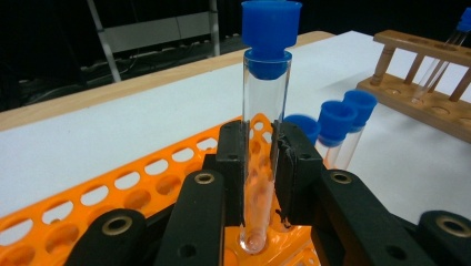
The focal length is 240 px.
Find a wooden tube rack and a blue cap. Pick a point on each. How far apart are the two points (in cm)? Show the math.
Wooden tube rack: at (442, 111), depth ≈ 29.8 cm
Blue cap: at (359, 99), depth ≈ 12.4 cm
Difference in the image plane ≈ 19.4 cm
Depth difference = 29.8 - 12.4 = 17.4 cm
Straight-line distance = sqrt(difference in the image plane^2 + depth difference^2) = sqrt(19.4^2 + 17.4^2) = 26.1 cm
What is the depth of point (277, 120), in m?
0.070
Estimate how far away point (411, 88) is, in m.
0.342
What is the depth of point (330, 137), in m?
0.116
